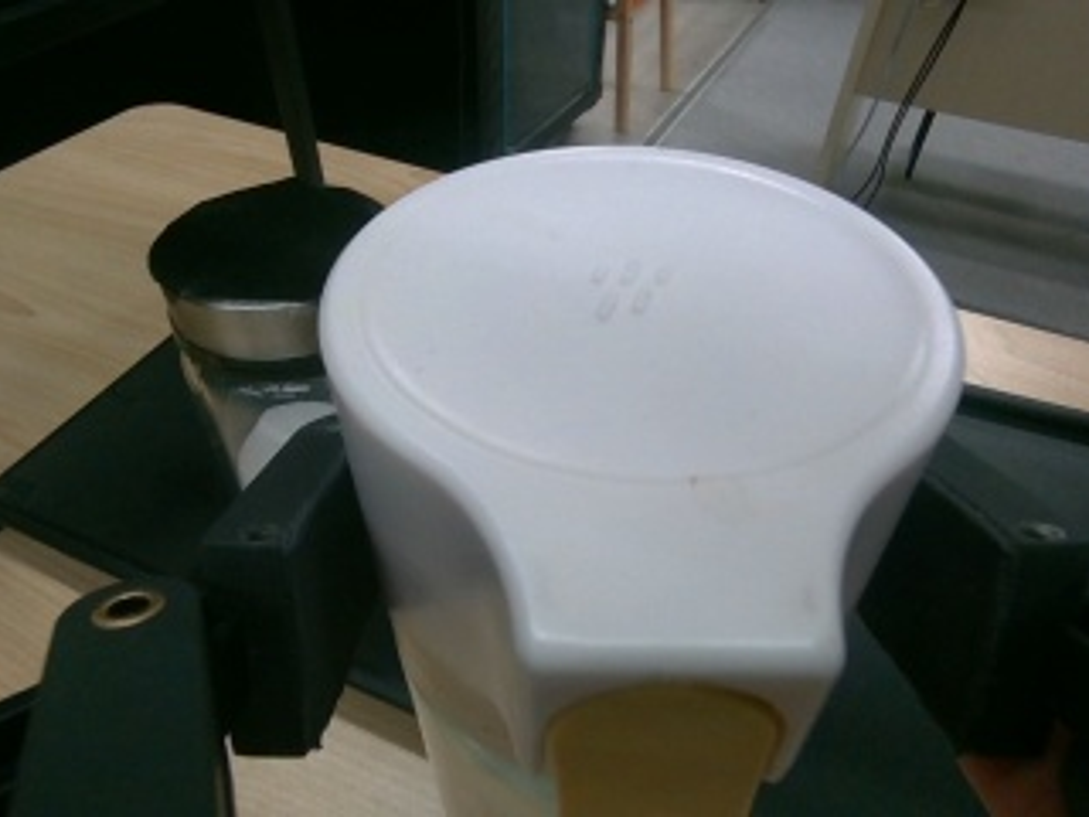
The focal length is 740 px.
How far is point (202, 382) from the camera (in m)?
0.17
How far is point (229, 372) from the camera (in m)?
0.16
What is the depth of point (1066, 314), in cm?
142.8
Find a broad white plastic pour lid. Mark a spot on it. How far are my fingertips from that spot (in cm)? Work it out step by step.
Where the fingertips would meet: pixel (604, 464), depth ~ 11.2 cm
Broad white plastic pour lid: pixel (641, 338), depth ~ 5.6 cm
Forward = object depth - fingertip depth = 5.6 - 11.2 = -5.6 cm
Right of the fingertips ~ -0.2 cm
Down from the fingertips ~ -1.4 cm
Straight-line distance = sqrt(forward**2 + right**2 + down**2) = sqrt((-5.6)**2 + (-0.2)**2 + (-1.4)**2) = 5.8 cm
